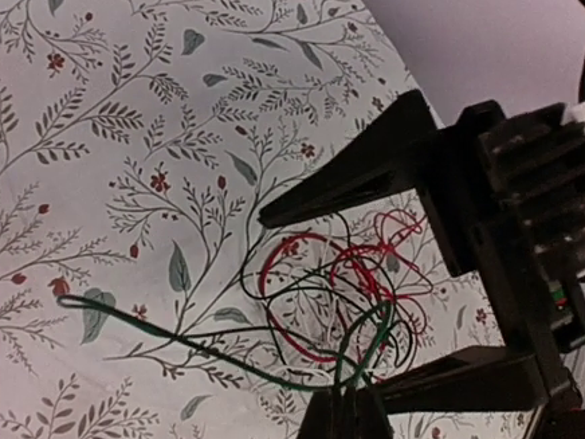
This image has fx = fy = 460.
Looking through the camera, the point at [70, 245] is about 248 millimeters away.
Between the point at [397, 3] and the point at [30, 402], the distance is 591 millimeters.
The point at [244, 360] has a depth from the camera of 287 millimeters.
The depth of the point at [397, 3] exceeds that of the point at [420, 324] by 167 millimeters.
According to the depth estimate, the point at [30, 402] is 206 millimeters from the camera.
